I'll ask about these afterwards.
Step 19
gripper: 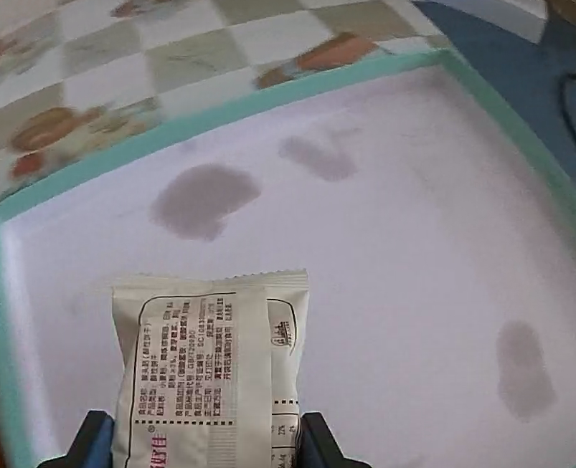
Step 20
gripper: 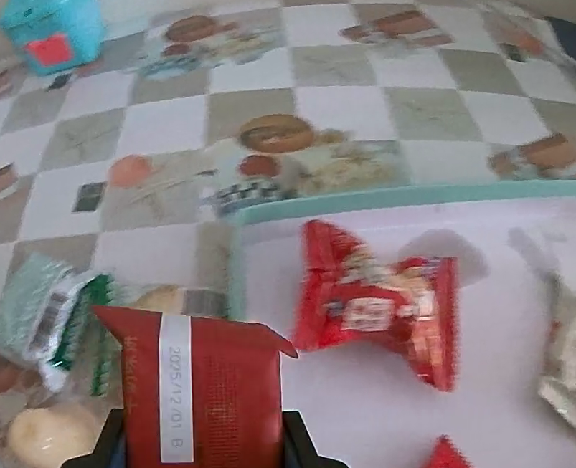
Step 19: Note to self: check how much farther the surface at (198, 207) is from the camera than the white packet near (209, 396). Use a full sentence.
The depth of the surface at (198, 207) exceeds that of the white packet near (209, 396) by 12.1 centimeters.

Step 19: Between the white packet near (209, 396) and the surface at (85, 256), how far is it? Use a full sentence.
The segment joining the surface at (85, 256) and the white packet near (209, 396) has a length of 14.0 centimeters.

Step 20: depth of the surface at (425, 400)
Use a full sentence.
The surface at (425, 400) lies at roughly 20.1 centimeters from the camera.

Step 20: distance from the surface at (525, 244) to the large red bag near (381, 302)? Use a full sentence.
Going straight from the surface at (525, 244) to the large red bag near (381, 302) covers 13.2 centimeters.

